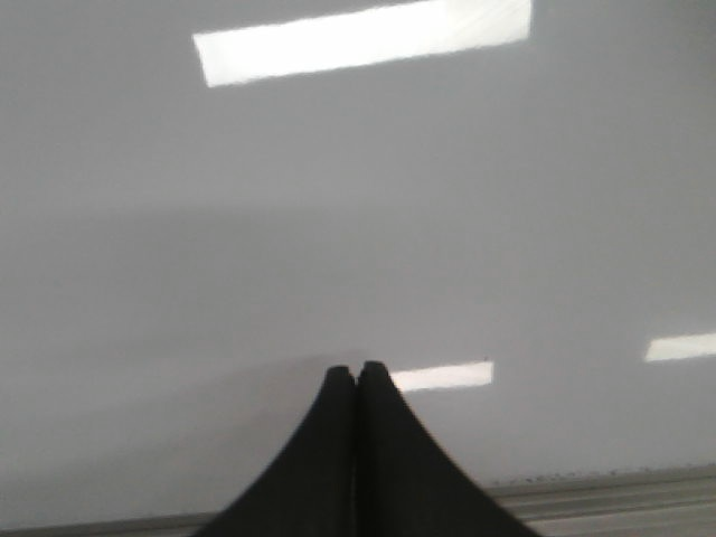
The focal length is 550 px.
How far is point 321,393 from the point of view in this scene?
9.7 centimetres

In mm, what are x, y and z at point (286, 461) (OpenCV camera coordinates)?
(-11, 29, 79)

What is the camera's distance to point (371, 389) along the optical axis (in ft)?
0.331

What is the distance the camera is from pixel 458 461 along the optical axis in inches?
7.51

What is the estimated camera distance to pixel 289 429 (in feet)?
0.614

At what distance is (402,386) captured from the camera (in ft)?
0.596

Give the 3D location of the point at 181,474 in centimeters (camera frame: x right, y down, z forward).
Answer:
(-6.1, 7.4, 18.6)

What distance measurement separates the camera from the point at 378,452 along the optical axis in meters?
0.081

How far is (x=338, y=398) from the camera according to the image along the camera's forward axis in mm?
97

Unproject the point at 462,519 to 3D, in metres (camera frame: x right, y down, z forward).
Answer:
(0.012, 0.031, 0.064)

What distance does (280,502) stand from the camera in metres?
0.068

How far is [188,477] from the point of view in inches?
7.36
